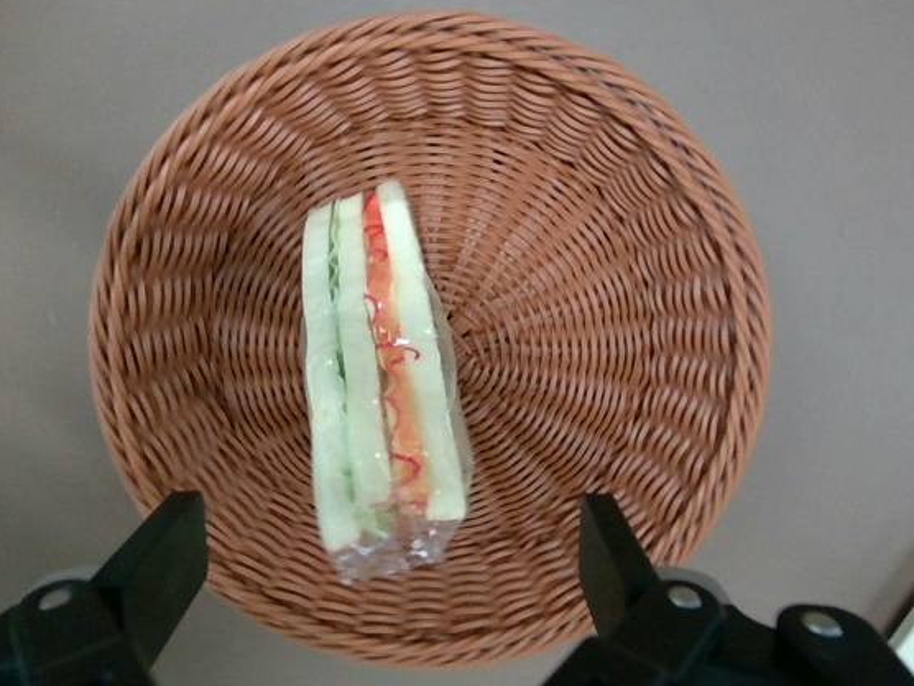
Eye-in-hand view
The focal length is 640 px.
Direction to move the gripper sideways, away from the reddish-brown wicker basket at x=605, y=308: left.
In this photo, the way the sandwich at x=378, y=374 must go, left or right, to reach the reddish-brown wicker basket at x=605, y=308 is right.
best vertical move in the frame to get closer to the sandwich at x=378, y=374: up
